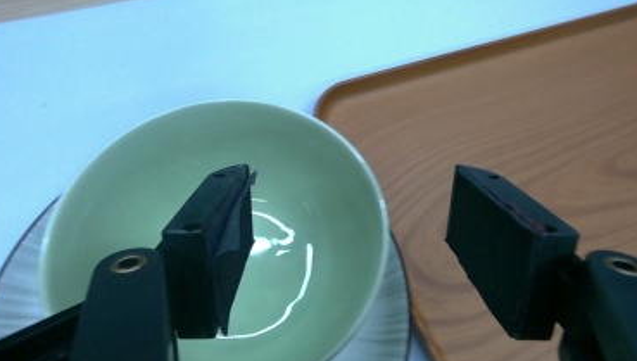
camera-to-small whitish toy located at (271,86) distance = no small whitish toy in this image
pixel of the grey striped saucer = (18,266)
